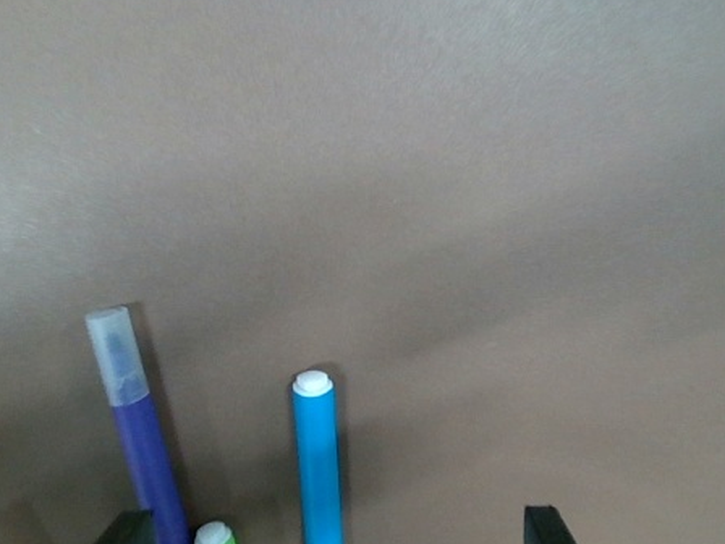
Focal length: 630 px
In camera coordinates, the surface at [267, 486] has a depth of 10.2 inches.
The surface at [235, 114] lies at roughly 8.8 inches from the camera.
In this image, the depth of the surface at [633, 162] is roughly 8.9 inches.
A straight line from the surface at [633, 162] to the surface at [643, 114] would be 0.7 inches long.
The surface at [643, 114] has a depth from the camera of 8.8 inches.
